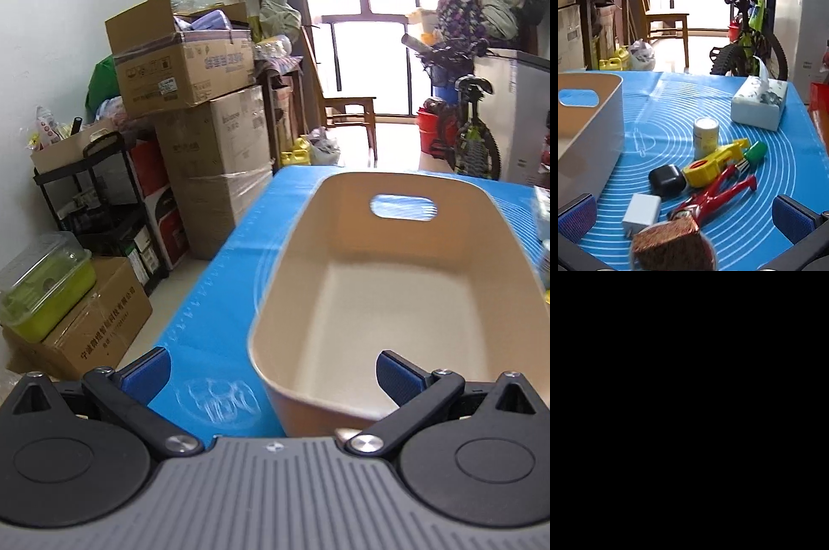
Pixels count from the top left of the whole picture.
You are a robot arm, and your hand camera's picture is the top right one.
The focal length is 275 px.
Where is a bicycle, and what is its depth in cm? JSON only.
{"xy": [749, 38], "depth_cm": 106.1}
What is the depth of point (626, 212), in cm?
29.1
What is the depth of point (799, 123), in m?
0.501
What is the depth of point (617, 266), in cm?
25.1
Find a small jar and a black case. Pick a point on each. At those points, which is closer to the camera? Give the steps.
Small jar: at (705, 135), depth ~ 37.6 cm
Black case: at (666, 179), depth ~ 33.8 cm
Compare the depths: 33.8 < 37.6
Answer: black case
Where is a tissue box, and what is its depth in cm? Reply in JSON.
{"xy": [760, 103], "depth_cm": 46.1}
